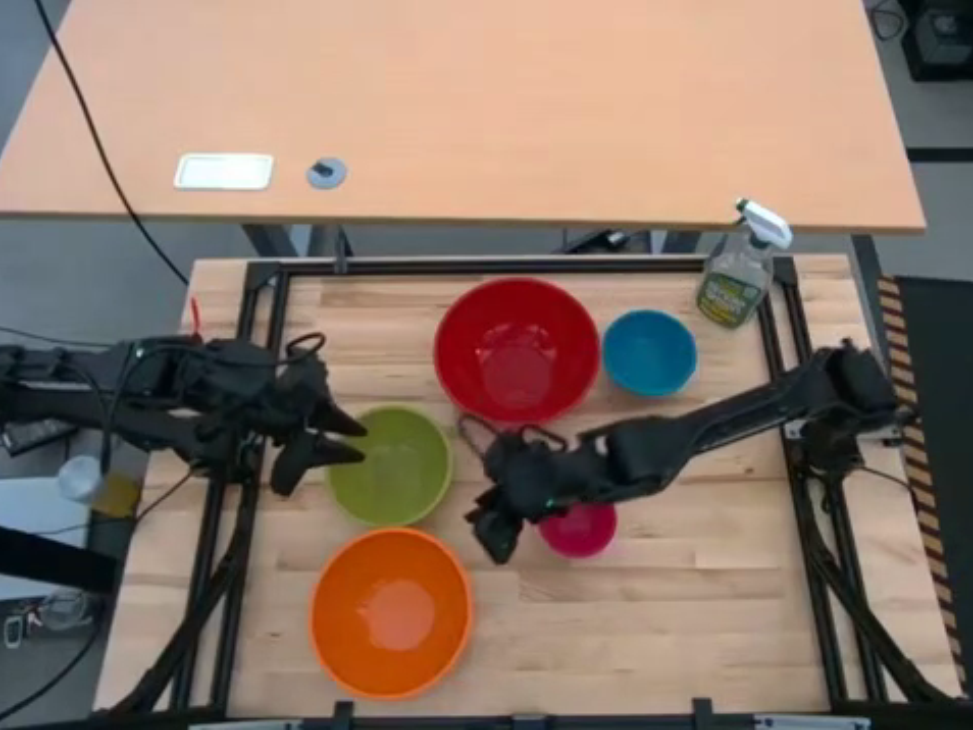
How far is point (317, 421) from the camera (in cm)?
81.1
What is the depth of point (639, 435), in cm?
68.1
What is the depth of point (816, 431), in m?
0.902
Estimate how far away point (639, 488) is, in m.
0.670
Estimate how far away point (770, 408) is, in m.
0.652
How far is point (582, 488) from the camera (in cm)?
68.2
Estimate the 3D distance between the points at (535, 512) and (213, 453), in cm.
46.6
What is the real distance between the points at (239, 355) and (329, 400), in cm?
15.5
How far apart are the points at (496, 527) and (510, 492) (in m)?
0.050
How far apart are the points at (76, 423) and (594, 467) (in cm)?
66.6
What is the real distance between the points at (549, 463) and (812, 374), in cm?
27.9
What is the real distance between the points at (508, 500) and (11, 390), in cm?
57.3
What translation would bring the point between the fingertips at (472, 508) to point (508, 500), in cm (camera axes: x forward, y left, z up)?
-7.2, -4.8, 2.6
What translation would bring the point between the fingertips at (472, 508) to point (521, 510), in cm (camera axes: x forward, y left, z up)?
-7.8, -6.3, 1.5
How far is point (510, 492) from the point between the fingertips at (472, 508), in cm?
10.8
